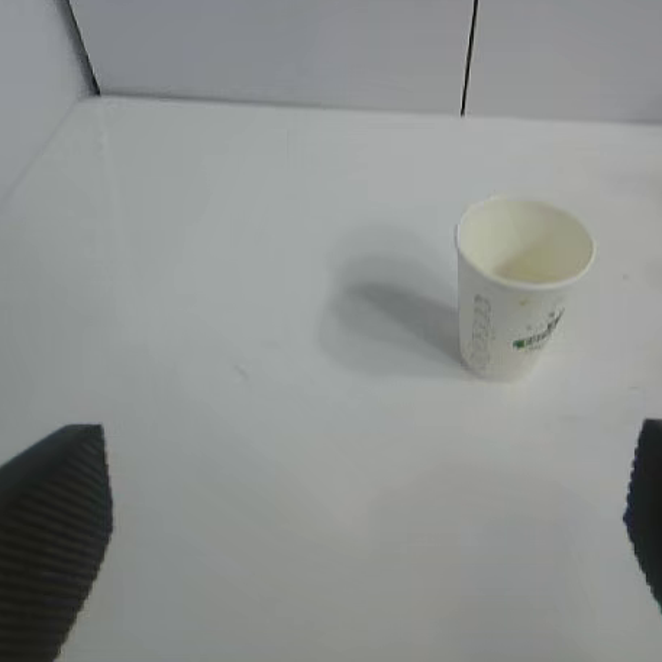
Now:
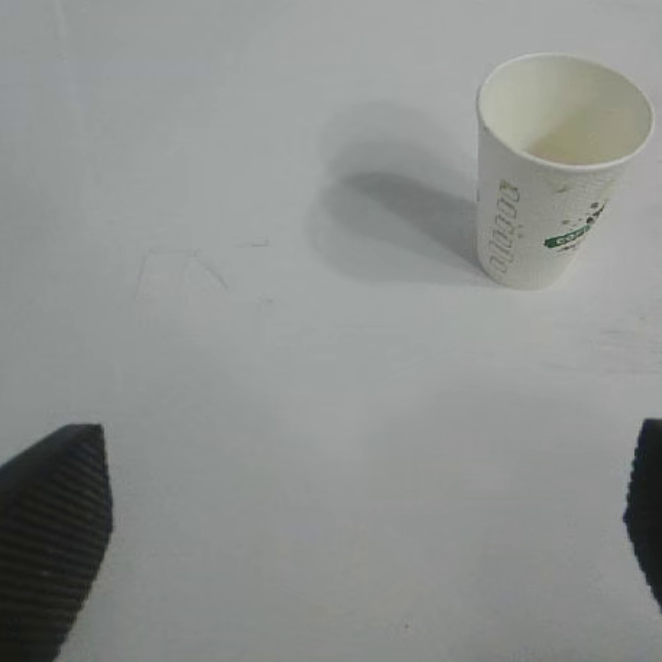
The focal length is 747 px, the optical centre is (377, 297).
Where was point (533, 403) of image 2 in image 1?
[506, 479]
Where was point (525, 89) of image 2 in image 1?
[496, 221]
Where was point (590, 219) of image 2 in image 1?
[550, 325]
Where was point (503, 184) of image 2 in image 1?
[477, 298]
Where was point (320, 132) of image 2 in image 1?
[329, 249]
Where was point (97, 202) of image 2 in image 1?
[141, 305]
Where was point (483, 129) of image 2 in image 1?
[459, 255]
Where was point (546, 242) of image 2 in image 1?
[515, 344]
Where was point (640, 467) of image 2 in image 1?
on the gripper
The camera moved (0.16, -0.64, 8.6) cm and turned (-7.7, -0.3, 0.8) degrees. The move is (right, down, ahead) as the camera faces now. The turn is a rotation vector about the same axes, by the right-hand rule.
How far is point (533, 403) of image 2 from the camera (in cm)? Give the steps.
Same point in image 1: (506, 479)
Lens distortion: small
Corrected for the turn = (506, 479) rotated by (7.7, 0.3, -0.8) degrees = (509, 374)
Parallax in y = 374 - 403 = -29 px
Pixels from centre = 374 - 297 = 77 px
Depth = (focal length * move down - pixels from centre * move ahead) / parallax = (747 * (-0.64) - 77 * 8.6) / (-29) = (-478.08 - 662.2) / (-29) = -1140.28 / (-29) = 39.3 cm
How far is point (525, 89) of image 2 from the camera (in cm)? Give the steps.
Same point in image 1: (496, 221)
Lens distortion: small
Corrected for the turn = (496, 221) rotated by (7.7, 0.3, -0.8) degrees = (501, 116)
Parallax in y = 116 - 89 = 27 px
Pixels from centre = 116 - 297 = -181 px
Depth = (focal length * move down - pixels from centre * move ahead) / parallax = (747 * (-0.64) - (-181) * 8.6) / 27 = (-478.08 - (-1556.6)) / 27 = 1078.52 / 27 = 39.9 cm
